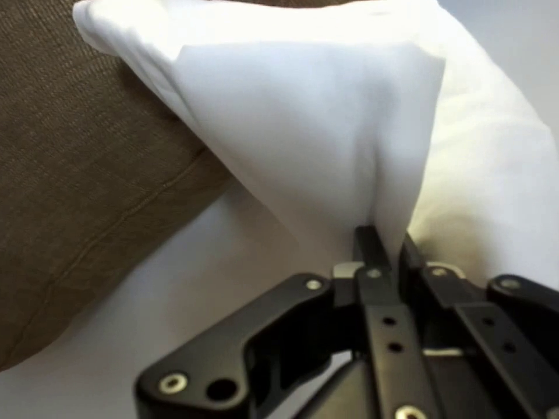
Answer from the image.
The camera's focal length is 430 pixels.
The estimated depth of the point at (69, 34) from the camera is 37.3 cm.
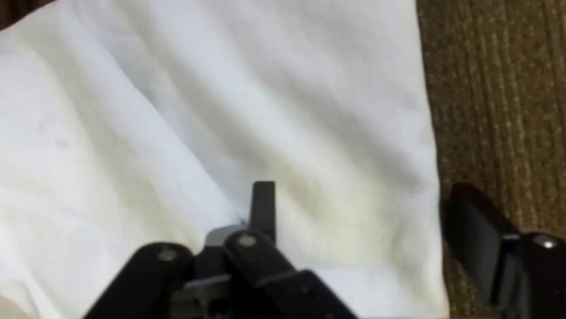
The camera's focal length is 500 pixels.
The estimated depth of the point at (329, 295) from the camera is 9.5 cm.
